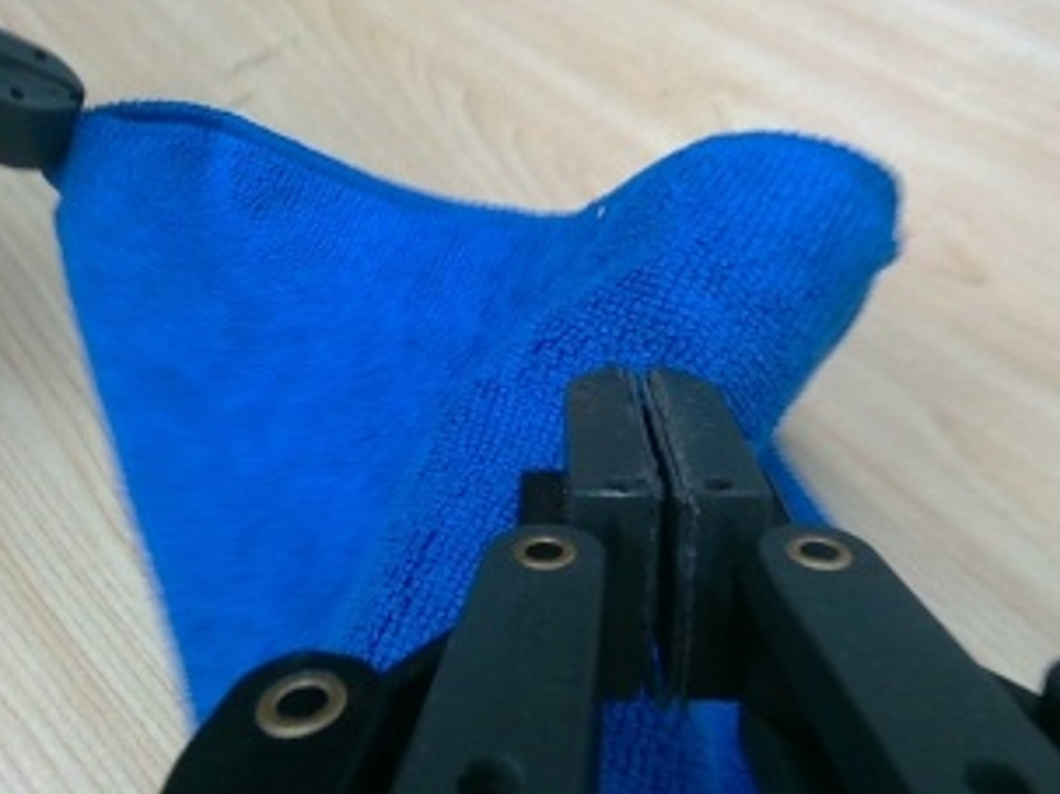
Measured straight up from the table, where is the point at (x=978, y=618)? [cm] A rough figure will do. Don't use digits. Zero centimetres.
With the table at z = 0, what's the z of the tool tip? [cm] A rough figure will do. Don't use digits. Eight centimetres.
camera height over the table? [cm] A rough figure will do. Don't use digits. Eighteen centimetres.
